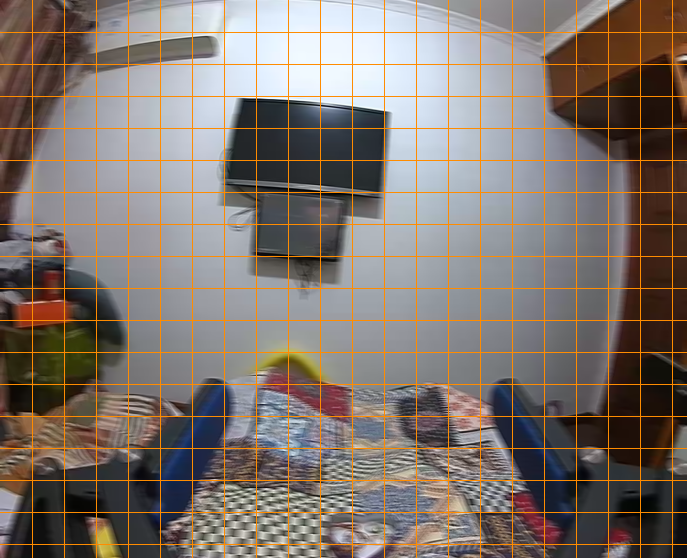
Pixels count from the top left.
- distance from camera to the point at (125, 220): 1.49 m
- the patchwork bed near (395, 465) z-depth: 0.60 m
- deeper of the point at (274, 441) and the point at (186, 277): the point at (186, 277)
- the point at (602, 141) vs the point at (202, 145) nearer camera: the point at (202, 145)
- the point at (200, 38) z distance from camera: 1.35 m
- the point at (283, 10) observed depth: 1.49 m
